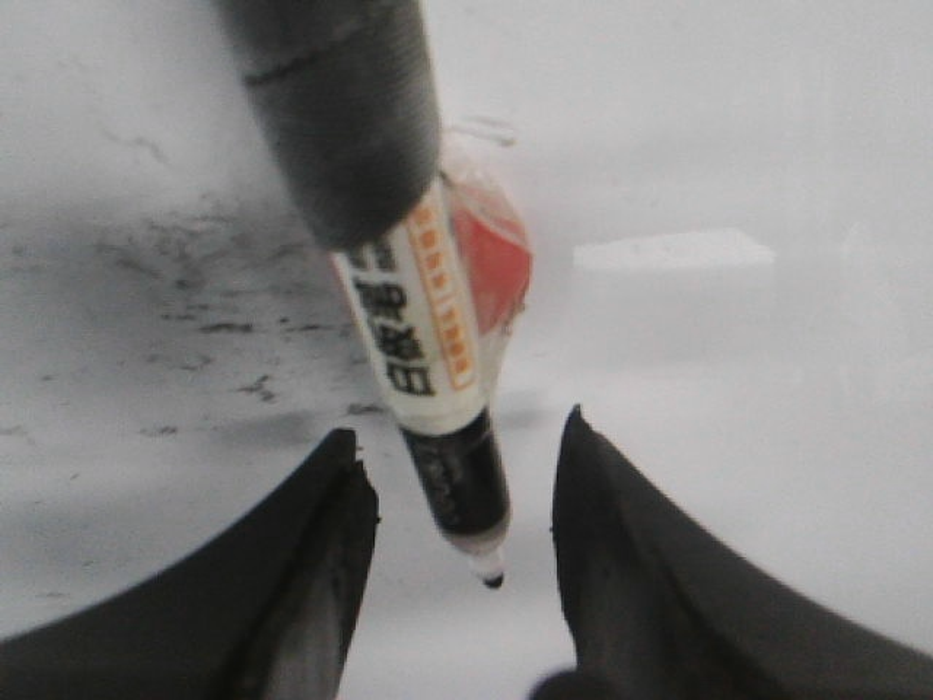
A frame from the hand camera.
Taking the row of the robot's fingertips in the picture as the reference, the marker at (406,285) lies above it.
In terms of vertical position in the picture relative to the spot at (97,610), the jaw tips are further up.
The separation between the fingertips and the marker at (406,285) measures 49mm.
